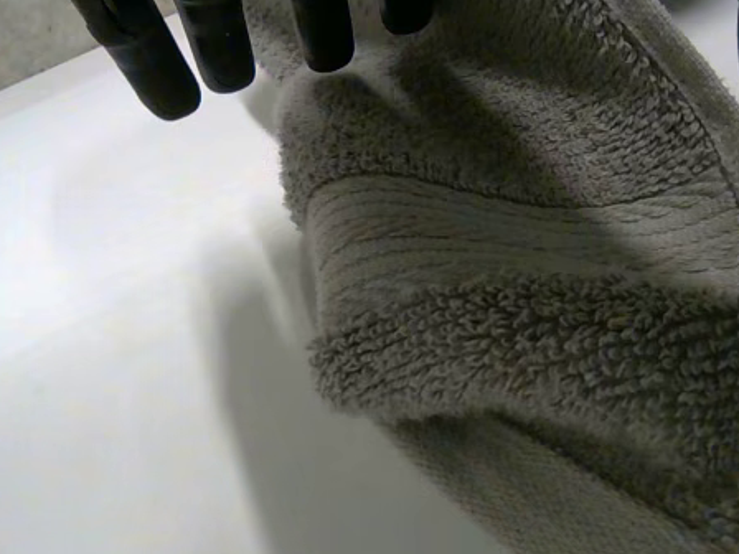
How far from the camera would you say the spot at column 80, row 401 is? Answer in centimeters.
21.4
I'm wondering how far the spot at column 80, row 401 is from the spot at column 37, row 455. Answer in centimeters.
2.0
Please report the distance between the lens and the spot at column 56, row 343. Answer in centimeters.
24.1
How far away from the viewer does the spot at column 117, row 281 sit? Answer in centimeters.
26.2
